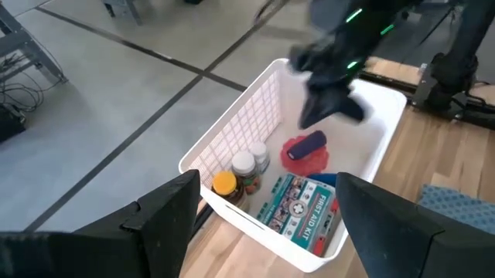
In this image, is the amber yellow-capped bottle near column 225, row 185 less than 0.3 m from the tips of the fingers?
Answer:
No
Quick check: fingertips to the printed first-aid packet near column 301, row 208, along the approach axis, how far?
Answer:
32.3 cm
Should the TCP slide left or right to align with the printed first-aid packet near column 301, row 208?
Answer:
Right
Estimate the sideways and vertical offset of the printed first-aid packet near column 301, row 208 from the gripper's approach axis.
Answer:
Right by 9.1 cm, down by 23.9 cm
